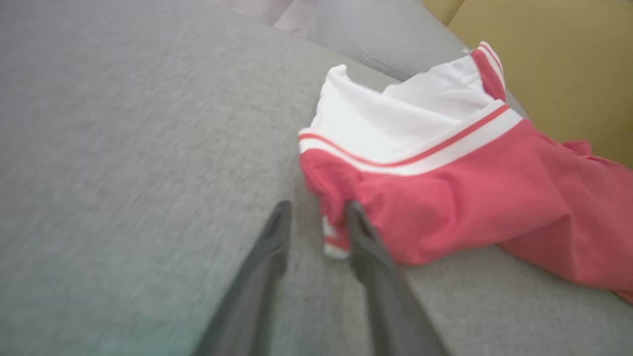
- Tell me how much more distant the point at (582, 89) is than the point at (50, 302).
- That's about 19.2 inches.
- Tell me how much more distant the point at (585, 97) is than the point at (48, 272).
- That's about 18.7 inches.
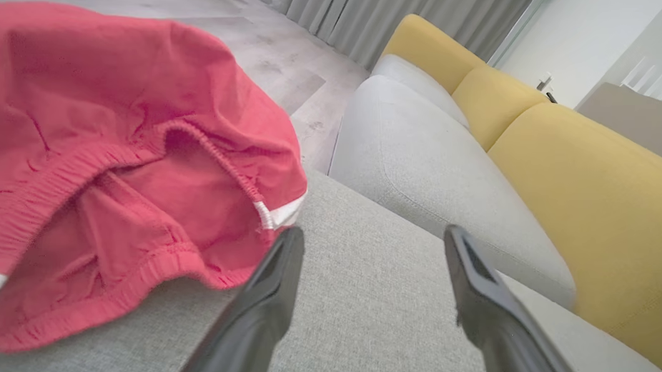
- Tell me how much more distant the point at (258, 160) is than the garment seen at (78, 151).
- That's about 2.8 inches.
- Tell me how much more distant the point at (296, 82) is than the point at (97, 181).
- That's about 71.6 inches.
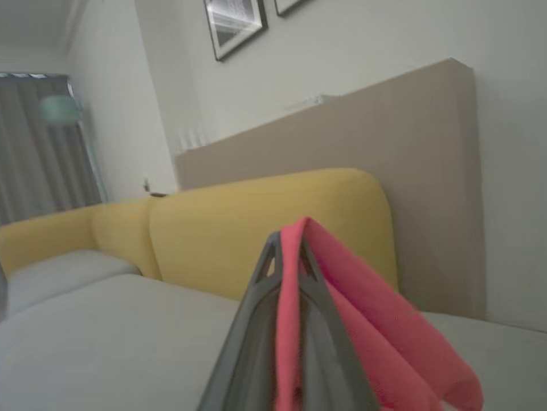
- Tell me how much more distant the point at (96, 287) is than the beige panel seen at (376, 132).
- That's about 13.6 inches.
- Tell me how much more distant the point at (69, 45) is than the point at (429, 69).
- That's about 80.2 inches.
